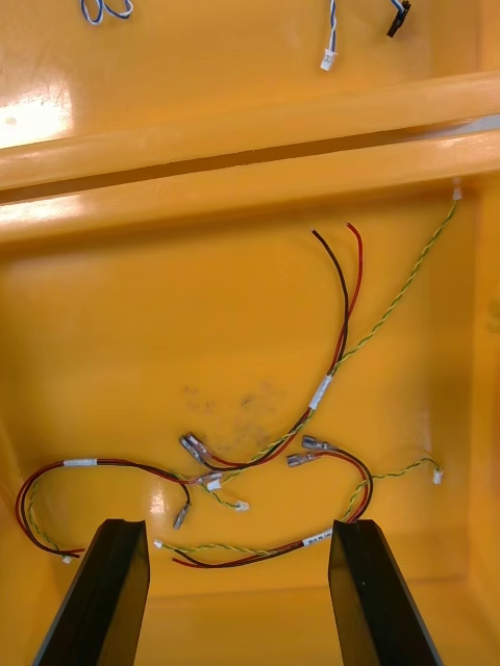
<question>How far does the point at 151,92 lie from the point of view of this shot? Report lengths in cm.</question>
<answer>20.7</answer>
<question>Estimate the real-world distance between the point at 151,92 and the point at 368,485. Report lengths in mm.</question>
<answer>266</answer>
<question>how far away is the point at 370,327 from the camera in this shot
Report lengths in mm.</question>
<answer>240</answer>
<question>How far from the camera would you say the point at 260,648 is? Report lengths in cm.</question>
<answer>26.7</answer>
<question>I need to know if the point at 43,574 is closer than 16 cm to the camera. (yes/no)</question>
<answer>No</answer>
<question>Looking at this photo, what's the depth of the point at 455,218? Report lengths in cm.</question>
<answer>22.0</answer>
